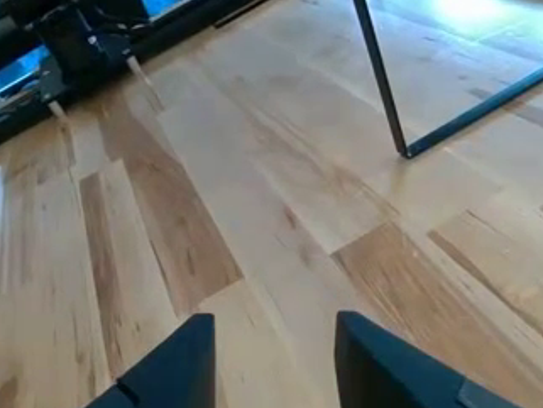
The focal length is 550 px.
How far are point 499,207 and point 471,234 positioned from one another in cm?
2.2

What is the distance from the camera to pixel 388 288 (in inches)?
10.25

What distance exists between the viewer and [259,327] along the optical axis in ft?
0.887

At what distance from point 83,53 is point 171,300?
0.442 m

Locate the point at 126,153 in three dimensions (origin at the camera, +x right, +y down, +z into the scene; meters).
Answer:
(-0.131, -0.045, 0.490)

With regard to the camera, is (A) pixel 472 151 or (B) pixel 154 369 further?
(A) pixel 472 151

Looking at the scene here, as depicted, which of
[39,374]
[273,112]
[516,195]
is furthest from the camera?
[273,112]

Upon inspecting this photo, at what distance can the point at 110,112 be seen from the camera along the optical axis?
0.588 m

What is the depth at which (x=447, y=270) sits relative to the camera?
10.13 inches

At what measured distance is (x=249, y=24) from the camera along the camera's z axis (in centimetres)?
63.2

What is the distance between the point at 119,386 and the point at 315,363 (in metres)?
0.182

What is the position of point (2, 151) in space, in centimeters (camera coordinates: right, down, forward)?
(-32.1, -6.3, 63.6)

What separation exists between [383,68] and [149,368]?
0.258m

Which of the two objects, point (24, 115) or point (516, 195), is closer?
point (516, 195)

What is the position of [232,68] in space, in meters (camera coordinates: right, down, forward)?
(-0.040, -0.133, 0.552)

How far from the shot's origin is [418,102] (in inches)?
14.81

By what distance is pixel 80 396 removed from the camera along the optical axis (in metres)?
0.276

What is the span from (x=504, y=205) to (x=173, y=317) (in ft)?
0.587

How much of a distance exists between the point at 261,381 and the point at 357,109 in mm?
223

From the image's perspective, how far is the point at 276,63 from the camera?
0.516 m

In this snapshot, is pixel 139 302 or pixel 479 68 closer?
pixel 139 302

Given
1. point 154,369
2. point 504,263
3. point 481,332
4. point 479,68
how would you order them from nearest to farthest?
1. point 154,369
2. point 481,332
3. point 504,263
4. point 479,68

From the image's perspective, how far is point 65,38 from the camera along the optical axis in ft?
2.073
